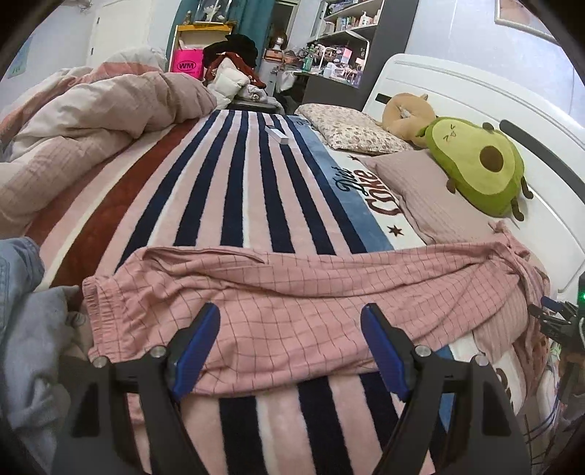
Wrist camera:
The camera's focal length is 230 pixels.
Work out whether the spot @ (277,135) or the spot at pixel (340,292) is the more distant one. The spot @ (277,135).
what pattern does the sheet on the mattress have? it has long stripes in navy, pink, white, brown and blue.
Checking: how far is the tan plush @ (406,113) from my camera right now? 79.0 cm.
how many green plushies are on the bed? just one
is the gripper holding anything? no, nothing's between its fingers
